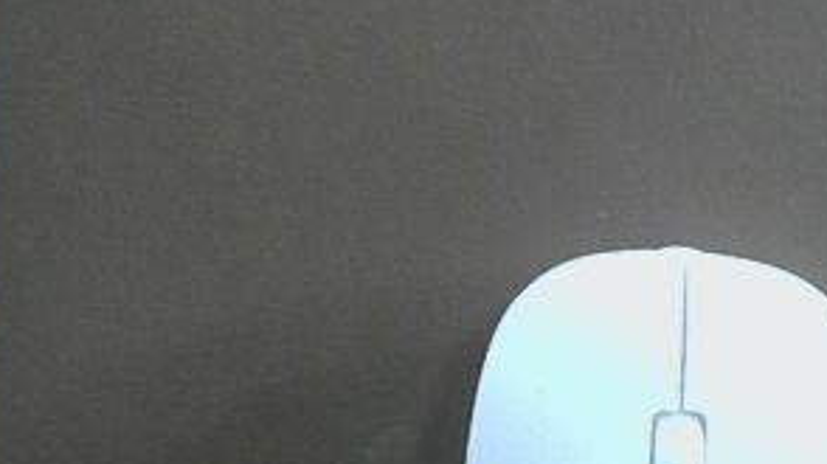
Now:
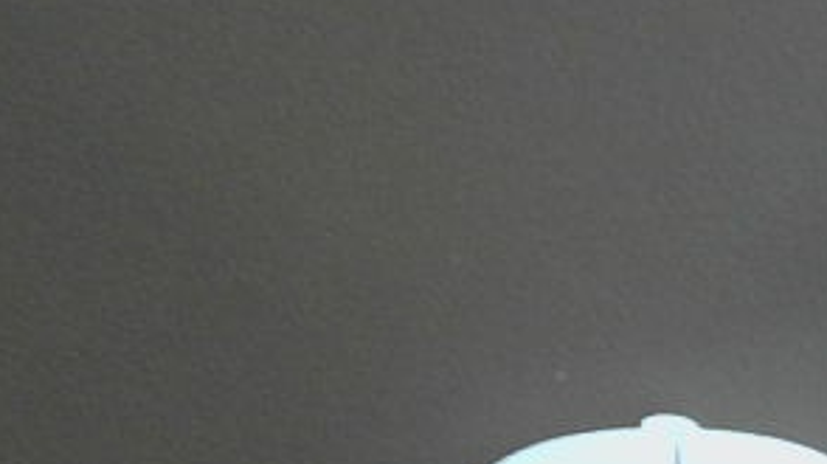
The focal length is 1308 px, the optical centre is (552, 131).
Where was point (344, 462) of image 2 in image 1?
[435, 271]
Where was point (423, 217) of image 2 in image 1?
[504, 88]
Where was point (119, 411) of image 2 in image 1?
[270, 223]
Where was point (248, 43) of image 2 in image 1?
out of view
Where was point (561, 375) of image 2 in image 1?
[601, 214]
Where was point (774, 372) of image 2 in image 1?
[763, 221]
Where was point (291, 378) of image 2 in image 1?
[399, 205]
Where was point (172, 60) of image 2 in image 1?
out of view
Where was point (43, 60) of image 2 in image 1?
out of view
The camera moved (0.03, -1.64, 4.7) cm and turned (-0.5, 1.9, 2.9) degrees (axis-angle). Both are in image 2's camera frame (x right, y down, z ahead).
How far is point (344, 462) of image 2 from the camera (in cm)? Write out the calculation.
Same point in image 1: (435, 271)
Lens distortion: small
Without the rotation = (435, 271) rotated by (0.5, -1.9, -2.9) degrees = (398, 267)
Shift in y = 267 - 462 = -195 px
Pixels from centre = 267 - 131 = 136 px
Depth = (focal length * move down - pixels from centre * move ahead) / shift = (1308 * (-1.64) - 136 * 4.7) / (-195) = (-2145.12 - 639.2) / (-195) = -2784.32 / (-195) = 14.3 cm
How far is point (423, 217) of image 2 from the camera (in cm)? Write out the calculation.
Same point in image 1: (504, 88)
Lens distortion: small
Without the rotation = (504, 88) rotated by (0.5, -1.9, -2.9) degrees = (458, 80)
Shift in y = 80 - 217 = -137 px
Pixels from centre = 80 - 131 = -51 px
Depth = (focal length * move down - pixels from centre * move ahead) / shift = (1308 * (-1.64) - (-51) * 4.7) / (-137) = (-2145.12 - (-239.7)) / (-137) = -1905.42 / (-137) = 13.9 cm
